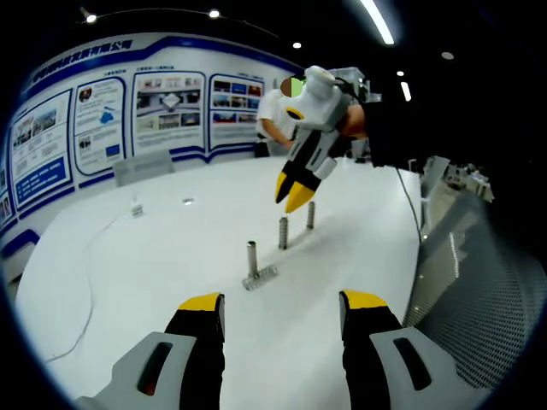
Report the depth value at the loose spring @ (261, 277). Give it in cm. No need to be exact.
approx. 25 centimeters

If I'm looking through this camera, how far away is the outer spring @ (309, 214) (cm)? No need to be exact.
approx. 37 centimeters

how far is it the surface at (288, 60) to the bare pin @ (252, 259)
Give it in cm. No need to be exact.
approx. 364 centimeters

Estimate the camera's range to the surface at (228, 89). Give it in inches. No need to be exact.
approx. 81 inches

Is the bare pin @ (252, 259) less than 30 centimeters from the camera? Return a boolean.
true

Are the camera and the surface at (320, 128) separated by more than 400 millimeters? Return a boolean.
false

